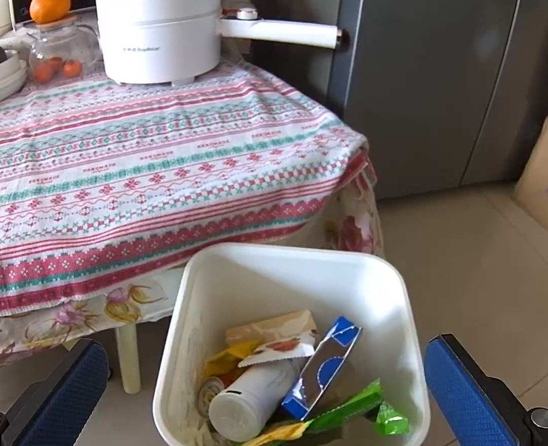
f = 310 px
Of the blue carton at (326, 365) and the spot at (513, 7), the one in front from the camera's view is the blue carton at (326, 365).
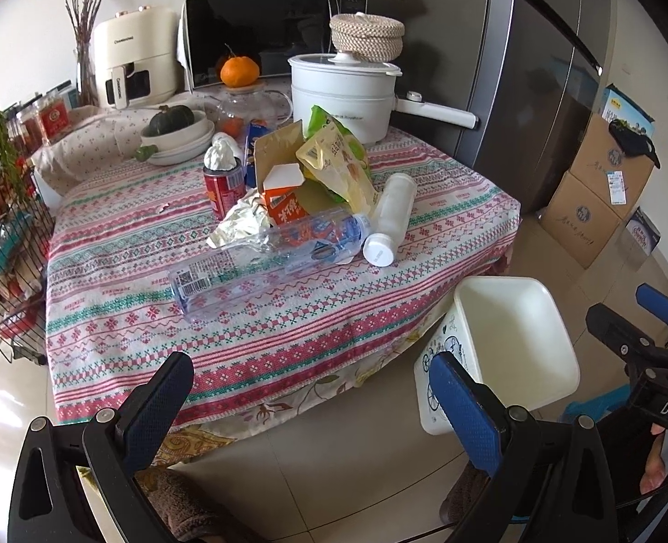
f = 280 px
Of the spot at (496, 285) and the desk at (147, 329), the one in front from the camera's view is the desk at (147, 329).
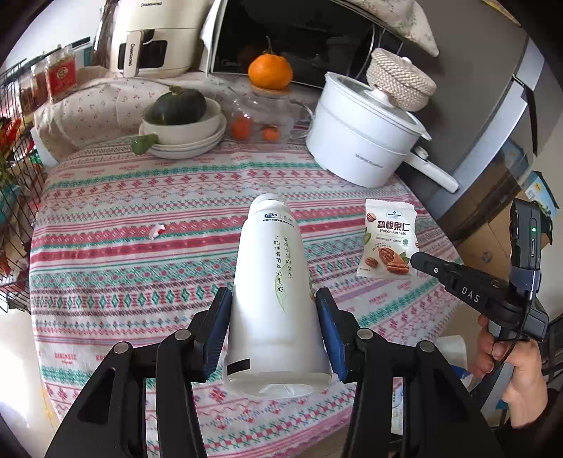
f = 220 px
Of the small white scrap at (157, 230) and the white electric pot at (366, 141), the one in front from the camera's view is the small white scrap.
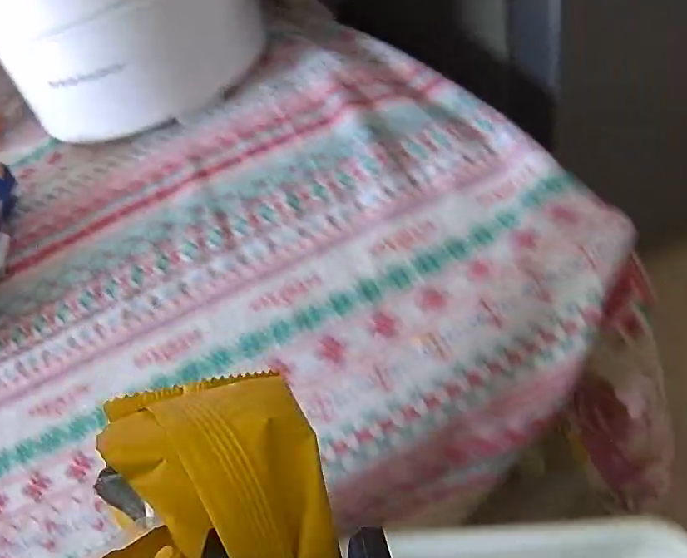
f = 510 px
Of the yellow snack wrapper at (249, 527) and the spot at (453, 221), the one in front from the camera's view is the yellow snack wrapper at (249, 527).
